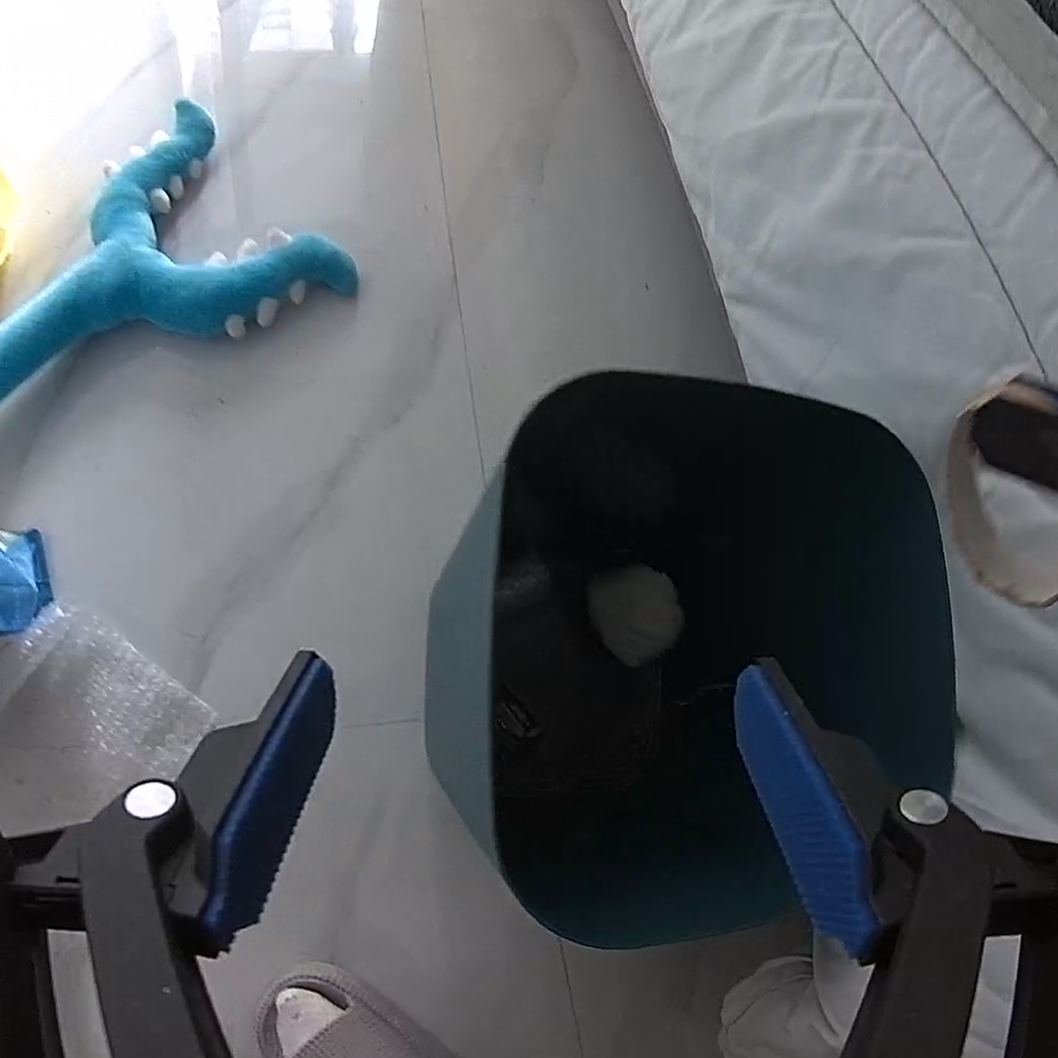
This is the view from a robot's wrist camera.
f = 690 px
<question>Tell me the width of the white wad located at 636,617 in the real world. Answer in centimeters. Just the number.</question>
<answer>6.8</answer>
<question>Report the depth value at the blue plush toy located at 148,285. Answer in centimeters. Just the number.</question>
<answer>46.5</answer>
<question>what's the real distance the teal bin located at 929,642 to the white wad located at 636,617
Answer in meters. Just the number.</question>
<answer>0.240</answer>
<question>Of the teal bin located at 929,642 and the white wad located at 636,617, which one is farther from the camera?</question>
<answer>white wad</answer>
